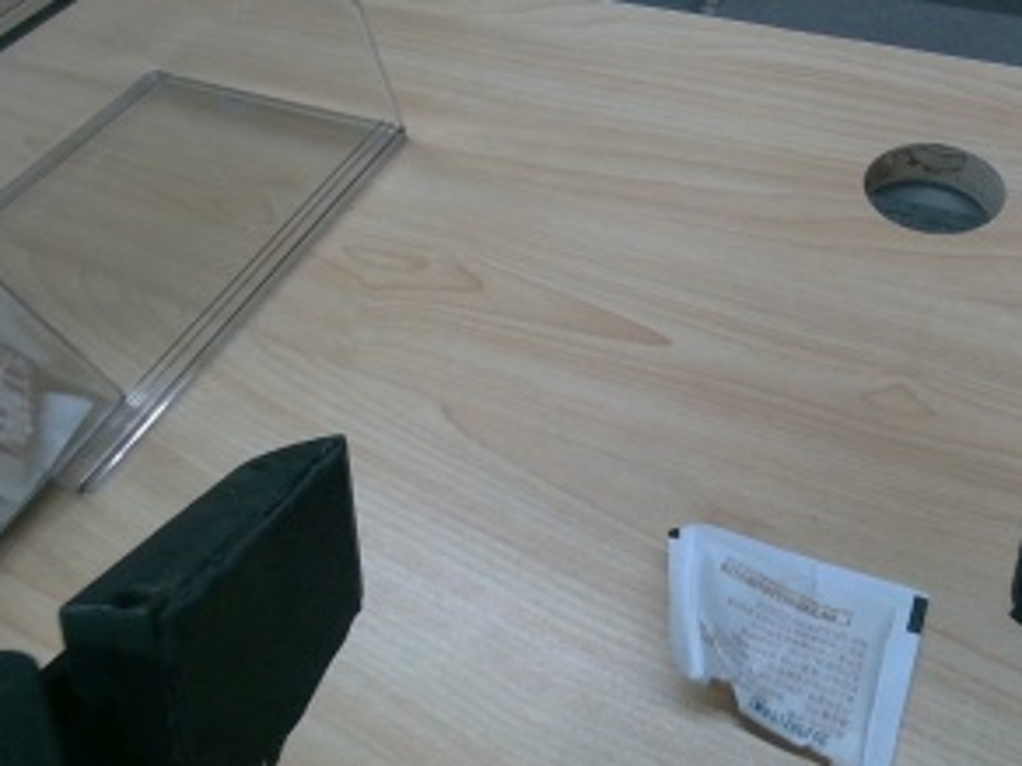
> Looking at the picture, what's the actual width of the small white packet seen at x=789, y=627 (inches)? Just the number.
2.3
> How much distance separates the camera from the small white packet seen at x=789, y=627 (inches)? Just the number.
7.4
